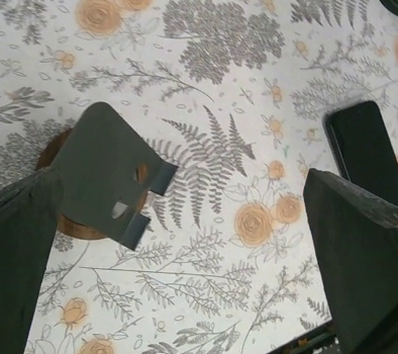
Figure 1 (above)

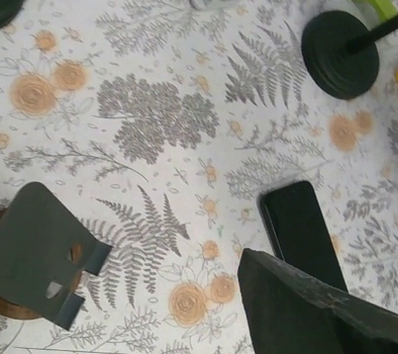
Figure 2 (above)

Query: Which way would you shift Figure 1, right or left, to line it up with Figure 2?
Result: left
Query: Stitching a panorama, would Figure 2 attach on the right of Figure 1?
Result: yes
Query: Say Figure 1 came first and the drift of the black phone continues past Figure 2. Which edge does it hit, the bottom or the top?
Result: the bottom
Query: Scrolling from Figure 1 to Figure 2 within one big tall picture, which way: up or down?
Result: up
